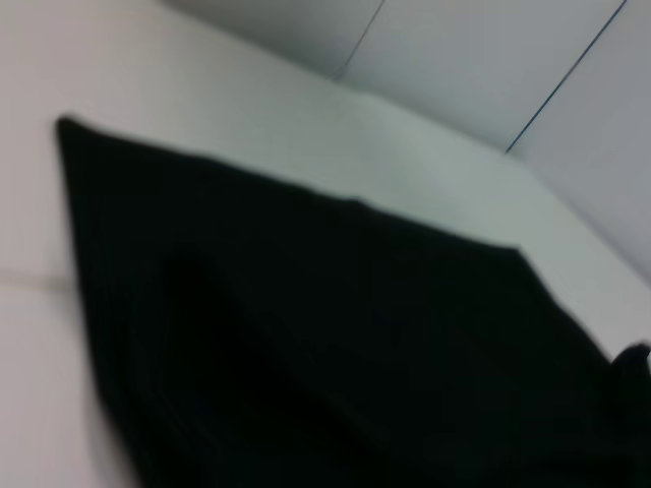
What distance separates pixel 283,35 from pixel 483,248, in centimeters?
My estimate is 42 centimeters.
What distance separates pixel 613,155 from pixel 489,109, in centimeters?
My estimate is 21 centimeters.
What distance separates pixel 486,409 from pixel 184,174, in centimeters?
My estimate is 26 centimeters.
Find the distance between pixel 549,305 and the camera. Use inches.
The depth is 24 inches.
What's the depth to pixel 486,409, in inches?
It's 16 inches away.
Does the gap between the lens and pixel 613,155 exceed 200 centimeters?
no
